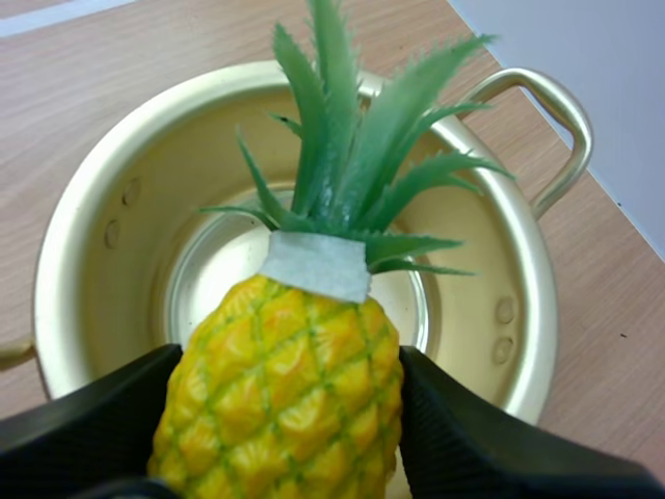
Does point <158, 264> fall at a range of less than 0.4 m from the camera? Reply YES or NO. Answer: YES
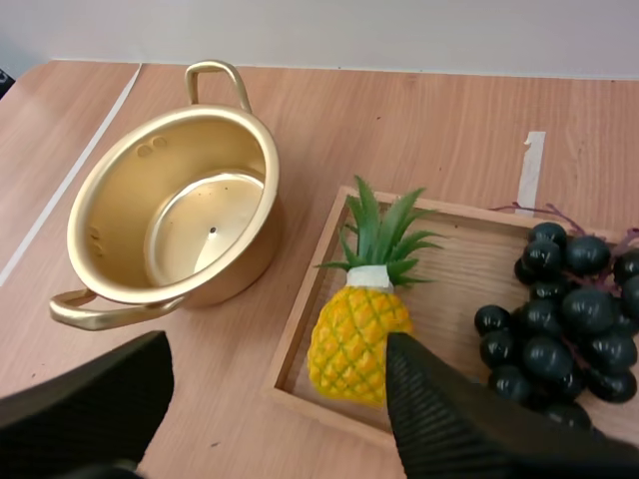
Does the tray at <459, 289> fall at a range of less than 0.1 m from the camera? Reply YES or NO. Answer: NO
